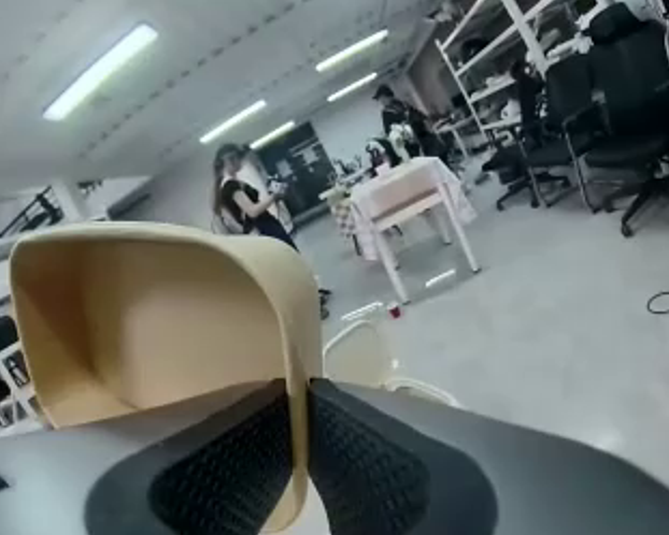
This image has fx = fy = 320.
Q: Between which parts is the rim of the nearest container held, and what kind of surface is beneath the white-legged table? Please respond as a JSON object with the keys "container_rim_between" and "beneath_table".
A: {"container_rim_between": "the two black textured gripper fingers", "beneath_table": "a light grey floor"}
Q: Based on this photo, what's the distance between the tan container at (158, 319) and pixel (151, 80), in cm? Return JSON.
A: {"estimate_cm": 368}
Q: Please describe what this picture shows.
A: A gripper with black textured fingers holds a beige container by its rim in a tilted view of a bright indoor workspace with people, a cloth-covered table, shelving and black office chairs in the background.
